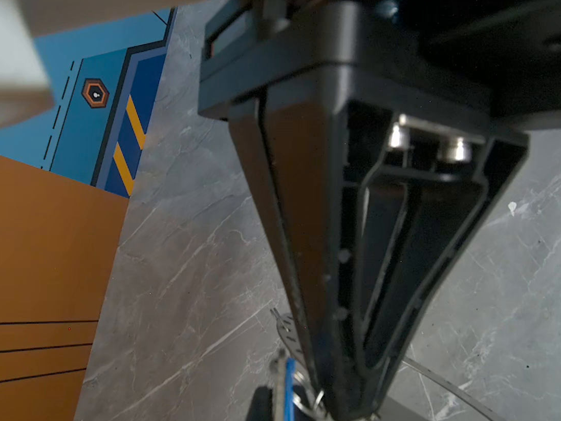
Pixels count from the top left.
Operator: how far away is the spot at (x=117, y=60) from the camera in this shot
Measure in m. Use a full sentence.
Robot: Along the camera's viewing axis, the spot at (x=117, y=60) is 0.586 m out.
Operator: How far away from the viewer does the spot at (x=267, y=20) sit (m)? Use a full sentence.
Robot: The camera sees the spot at (x=267, y=20) at a depth of 0.074 m.
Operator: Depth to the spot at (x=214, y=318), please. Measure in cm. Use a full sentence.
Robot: Along the camera's viewing axis, the spot at (x=214, y=318) is 49.0 cm out.
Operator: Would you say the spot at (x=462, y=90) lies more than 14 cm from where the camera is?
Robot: nope
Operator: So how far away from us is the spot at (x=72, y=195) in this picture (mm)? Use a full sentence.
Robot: The depth of the spot at (x=72, y=195) is 537 mm.
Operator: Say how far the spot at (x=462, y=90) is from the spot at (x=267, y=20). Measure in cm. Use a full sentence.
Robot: The spot at (x=462, y=90) and the spot at (x=267, y=20) sit about 4.3 cm from each other.
